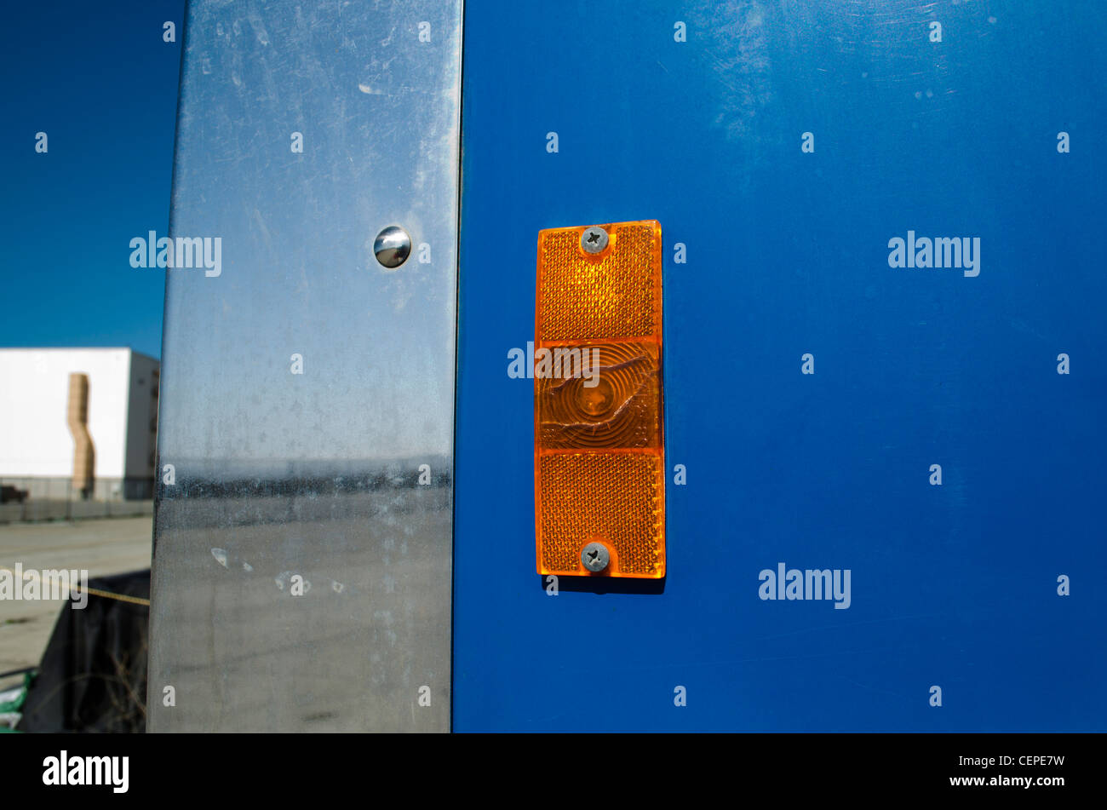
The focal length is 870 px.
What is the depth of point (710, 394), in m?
0.255
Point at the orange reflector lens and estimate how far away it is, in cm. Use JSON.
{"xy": [598, 403], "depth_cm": 25.9}
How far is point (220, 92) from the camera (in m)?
0.310
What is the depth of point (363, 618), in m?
0.267
